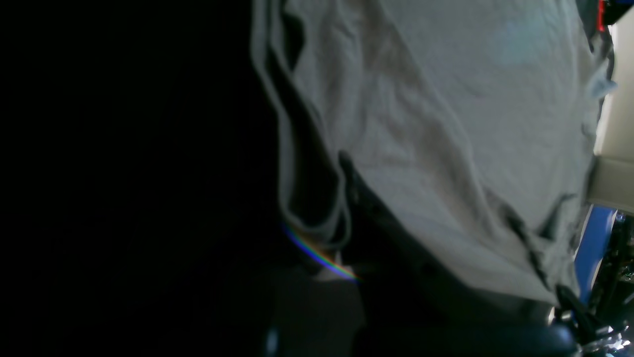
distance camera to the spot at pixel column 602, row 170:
54.1 cm
